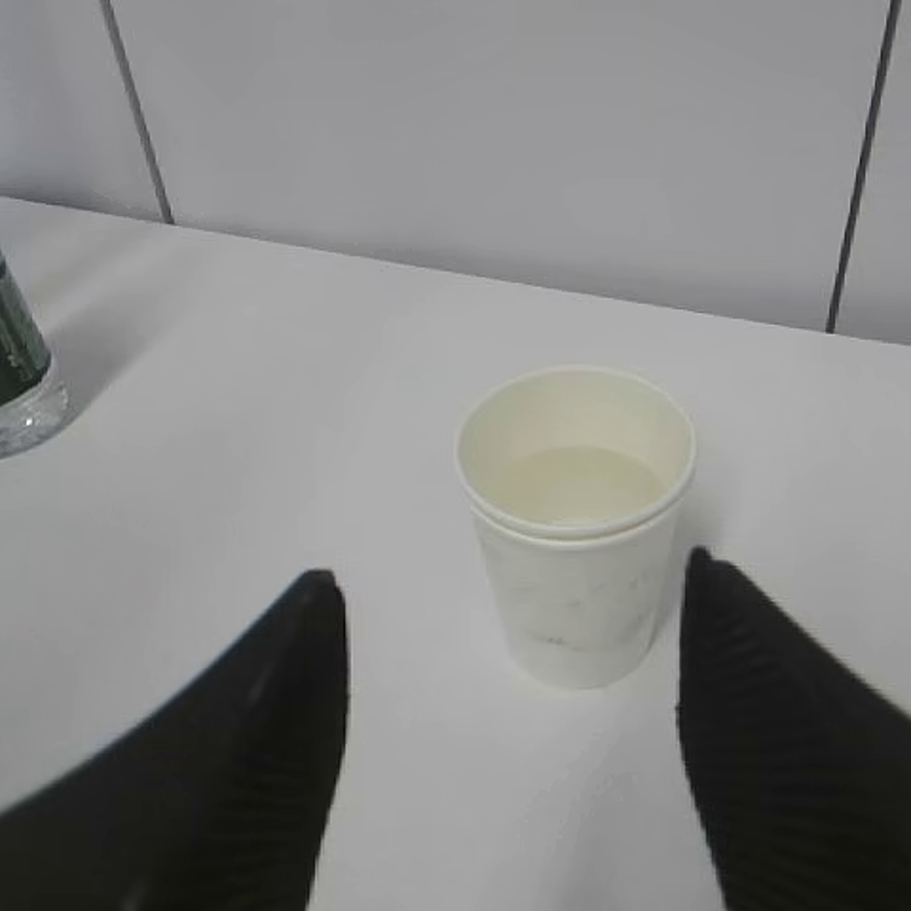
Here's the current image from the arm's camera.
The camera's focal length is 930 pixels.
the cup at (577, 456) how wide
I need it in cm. 6.2 cm
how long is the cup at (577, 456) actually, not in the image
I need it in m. 0.100 m
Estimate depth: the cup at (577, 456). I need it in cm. 31.0 cm
